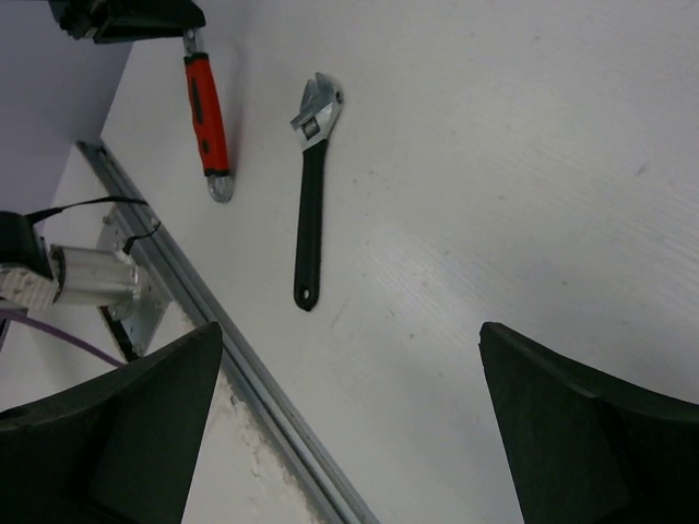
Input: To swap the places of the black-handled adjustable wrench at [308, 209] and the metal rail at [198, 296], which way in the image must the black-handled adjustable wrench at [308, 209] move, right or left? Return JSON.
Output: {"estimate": "left"}
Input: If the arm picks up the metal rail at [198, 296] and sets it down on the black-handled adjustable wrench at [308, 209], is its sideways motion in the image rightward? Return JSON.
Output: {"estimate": "yes"}
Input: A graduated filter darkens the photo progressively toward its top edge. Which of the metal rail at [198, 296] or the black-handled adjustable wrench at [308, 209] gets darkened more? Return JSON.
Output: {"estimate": "the black-handled adjustable wrench"}
